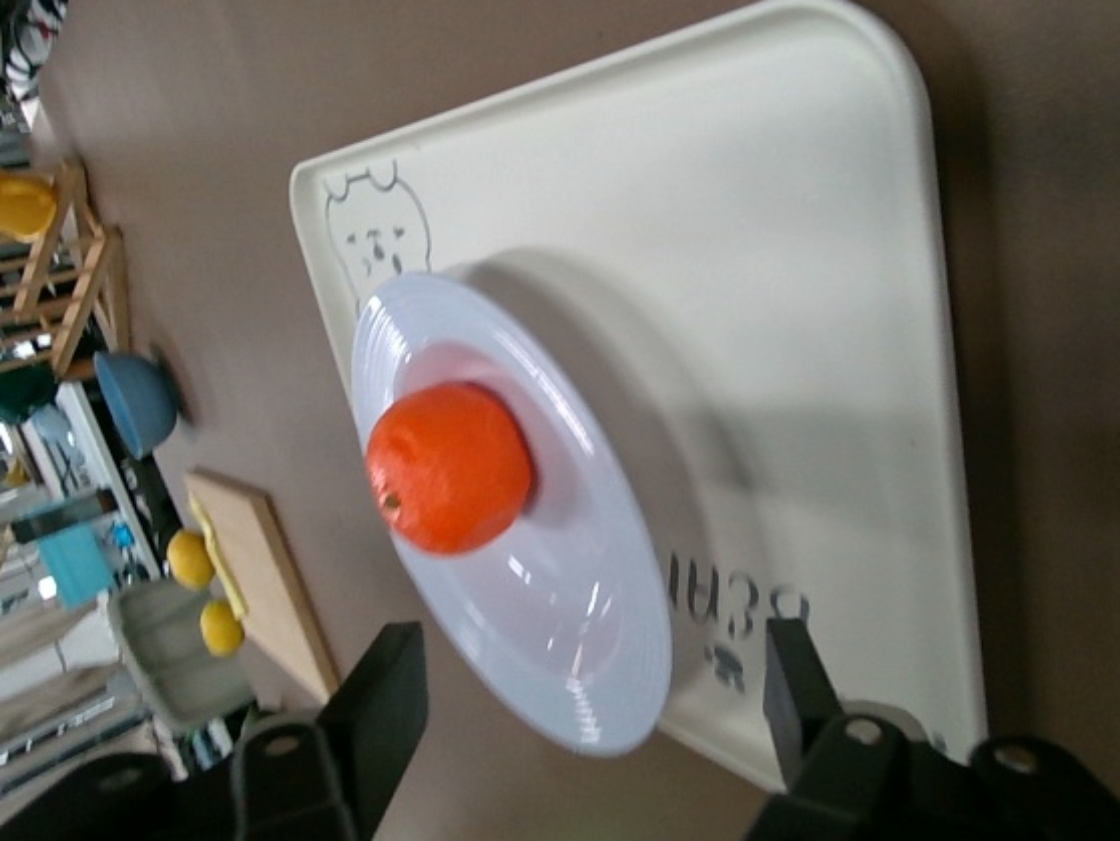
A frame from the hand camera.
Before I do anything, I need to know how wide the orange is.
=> 0.067 m
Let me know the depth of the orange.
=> 0.322 m
